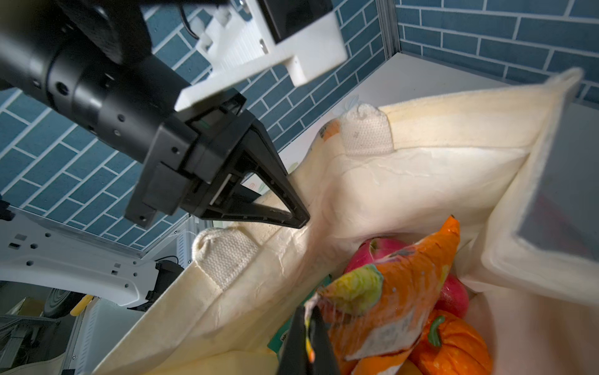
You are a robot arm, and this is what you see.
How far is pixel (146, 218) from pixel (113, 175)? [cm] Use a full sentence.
distance from pixel (146, 218) to pixel (113, 175) is roughly 59.0 cm

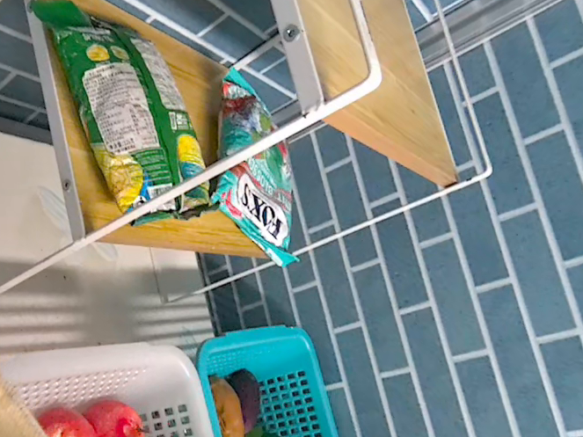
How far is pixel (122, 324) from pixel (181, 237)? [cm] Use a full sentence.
distance from pixel (122, 324) to pixel (181, 237) is roughly 20.1 cm

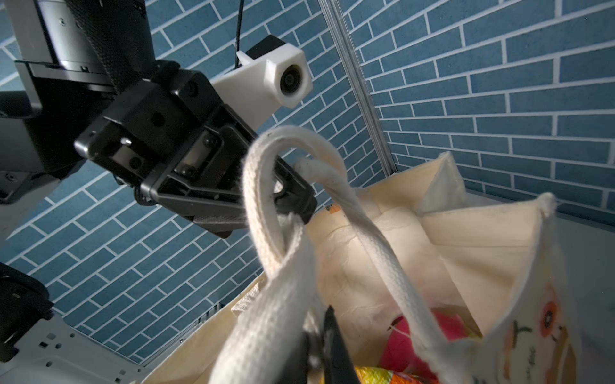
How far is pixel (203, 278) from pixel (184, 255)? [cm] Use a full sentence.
distance from pixel (203, 278) to pixel (184, 255) is roughly 9.0 cm

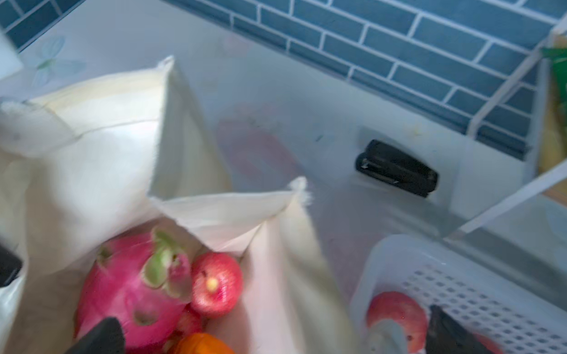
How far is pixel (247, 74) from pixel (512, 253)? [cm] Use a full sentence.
distance from pixel (247, 74) to pixel (512, 253) is roughly 44.7 cm

